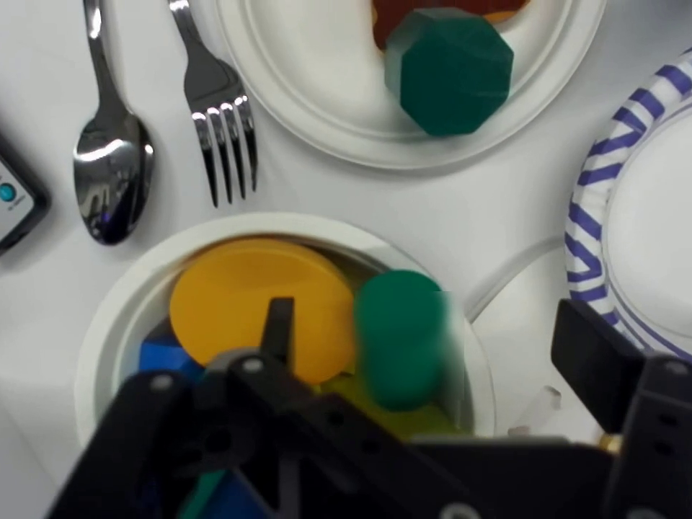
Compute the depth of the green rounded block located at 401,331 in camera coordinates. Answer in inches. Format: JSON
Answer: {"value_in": 6.3}
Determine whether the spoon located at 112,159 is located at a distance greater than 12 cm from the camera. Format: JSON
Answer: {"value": true}
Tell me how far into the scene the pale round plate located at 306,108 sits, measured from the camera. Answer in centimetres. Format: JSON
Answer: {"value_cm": 21.5}
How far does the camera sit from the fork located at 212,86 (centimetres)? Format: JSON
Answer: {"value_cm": 22.0}
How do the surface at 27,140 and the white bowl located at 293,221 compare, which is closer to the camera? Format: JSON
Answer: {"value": "white bowl located at 293,221"}
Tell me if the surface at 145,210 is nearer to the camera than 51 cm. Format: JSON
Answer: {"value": true}
